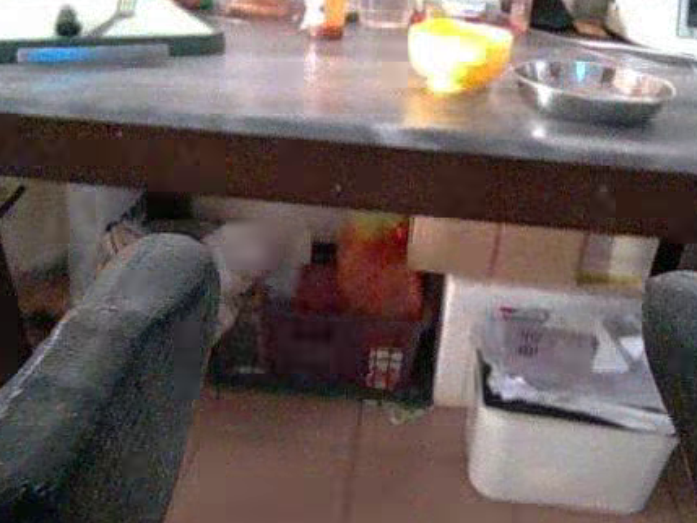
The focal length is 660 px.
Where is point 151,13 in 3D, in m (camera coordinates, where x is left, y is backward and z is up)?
(0.246, -0.823, 0.311)

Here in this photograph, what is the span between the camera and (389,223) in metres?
1.17

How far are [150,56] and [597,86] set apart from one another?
0.46 m

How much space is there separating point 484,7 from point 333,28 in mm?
208

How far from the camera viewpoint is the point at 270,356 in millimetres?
1278

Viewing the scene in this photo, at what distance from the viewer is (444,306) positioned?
116.9cm

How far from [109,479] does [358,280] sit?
114.5 centimetres

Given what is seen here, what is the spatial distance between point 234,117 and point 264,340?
29.93 inches

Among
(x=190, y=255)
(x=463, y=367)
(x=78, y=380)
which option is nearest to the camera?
(x=78, y=380)

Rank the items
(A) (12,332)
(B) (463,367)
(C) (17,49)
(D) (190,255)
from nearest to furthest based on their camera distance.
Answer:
(D) (190,255)
(C) (17,49)
(A) (12,332)
(B) (463,367)

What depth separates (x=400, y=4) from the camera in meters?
0.96

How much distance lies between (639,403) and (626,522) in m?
0.25

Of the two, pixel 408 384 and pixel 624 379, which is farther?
pixel 408 384

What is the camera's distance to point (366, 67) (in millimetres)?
722

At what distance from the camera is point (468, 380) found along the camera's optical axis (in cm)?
123.6

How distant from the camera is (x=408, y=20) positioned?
962 millimetres

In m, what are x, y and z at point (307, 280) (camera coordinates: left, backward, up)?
(0.075, -1.237, -0.033)

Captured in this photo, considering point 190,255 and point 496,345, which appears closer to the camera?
point 190,255

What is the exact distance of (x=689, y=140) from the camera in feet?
1.83

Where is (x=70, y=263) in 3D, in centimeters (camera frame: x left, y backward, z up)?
(51.5, -124.7, -0.3)

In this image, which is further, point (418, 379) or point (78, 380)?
point (418, 379)

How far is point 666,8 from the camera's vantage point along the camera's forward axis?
86.3cm

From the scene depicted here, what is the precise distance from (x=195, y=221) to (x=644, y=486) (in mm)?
916
